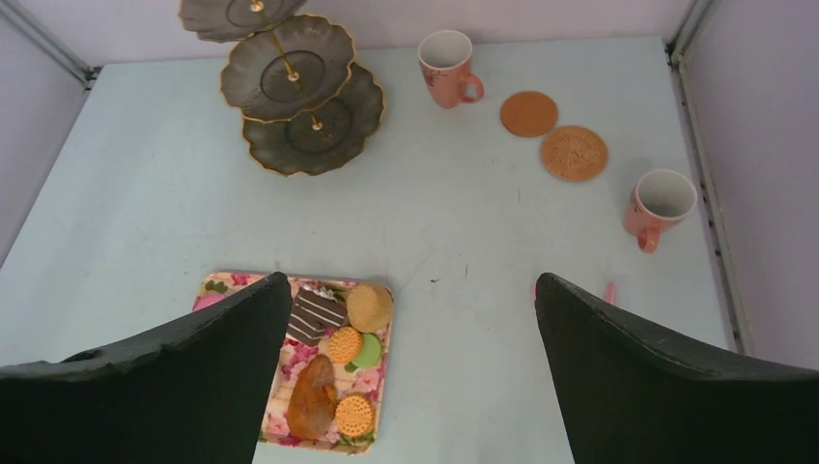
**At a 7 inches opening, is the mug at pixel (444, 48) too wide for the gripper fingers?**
no

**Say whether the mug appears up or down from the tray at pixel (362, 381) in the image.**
up

